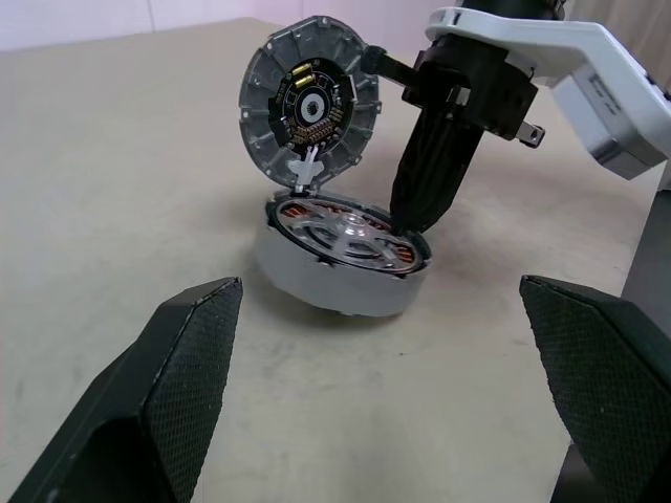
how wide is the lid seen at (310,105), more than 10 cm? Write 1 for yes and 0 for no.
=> 0
